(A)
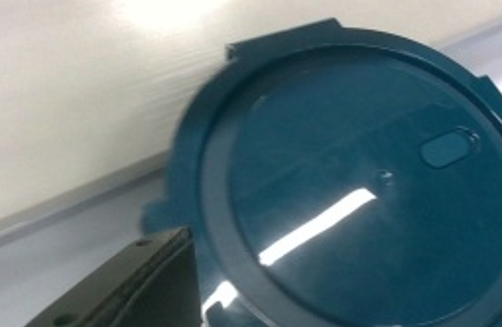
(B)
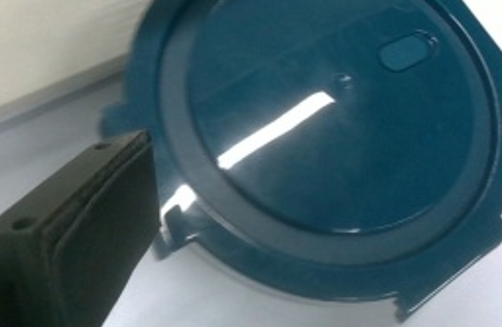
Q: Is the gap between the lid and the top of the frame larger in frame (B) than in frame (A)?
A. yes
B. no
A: B
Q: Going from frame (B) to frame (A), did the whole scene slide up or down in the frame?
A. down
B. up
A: A
